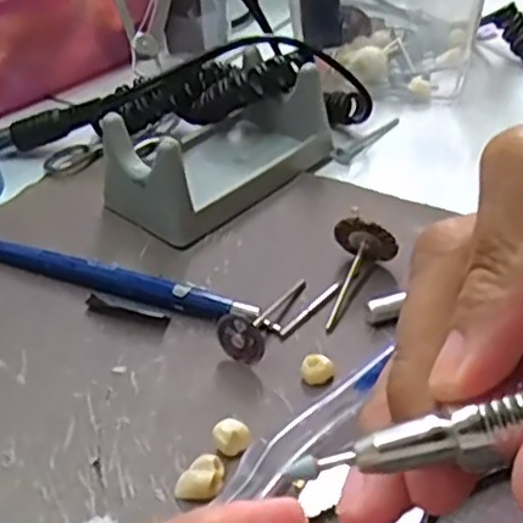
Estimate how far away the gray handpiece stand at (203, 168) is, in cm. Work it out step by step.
Endpoints: (103, 193), (332, 135)
Real span ≈ 10.2 cm
Apparent span = √((332 − 103)² + (193 − 135)²) = 236 px
Focal length ≈ 760 px
Distance from the camera = focal length × real span ÷ apparent span = 760 × 10.2 ÷ 236 = 32.8 cm
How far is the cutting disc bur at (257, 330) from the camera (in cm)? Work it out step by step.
Endpoints: (216, 329), (305, 288)
Real span ≈ 3.5 cm
Apparent span = √((305 − 216)² + (329 − 288)²) = 98 px
Distance from the camera = focal length × real span ÷ apparent span = 760 × 3.5 ÷ 98 = 27.1 cm
